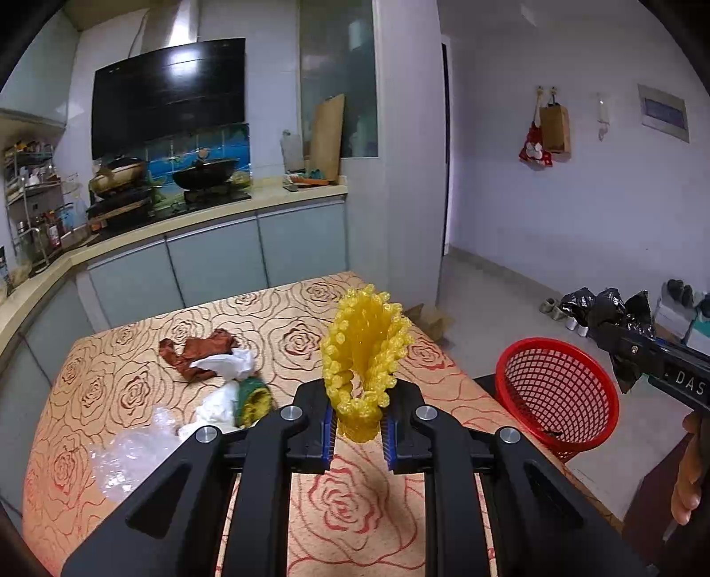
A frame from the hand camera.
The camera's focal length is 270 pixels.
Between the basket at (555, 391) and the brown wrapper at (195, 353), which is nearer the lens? brown wrapper
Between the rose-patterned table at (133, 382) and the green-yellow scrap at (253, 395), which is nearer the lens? green-yellow scrap
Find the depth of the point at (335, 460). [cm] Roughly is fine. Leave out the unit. 22
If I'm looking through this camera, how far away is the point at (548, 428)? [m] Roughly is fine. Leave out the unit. 0.36
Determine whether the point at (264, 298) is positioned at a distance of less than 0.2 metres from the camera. no
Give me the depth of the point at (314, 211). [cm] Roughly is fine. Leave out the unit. 106
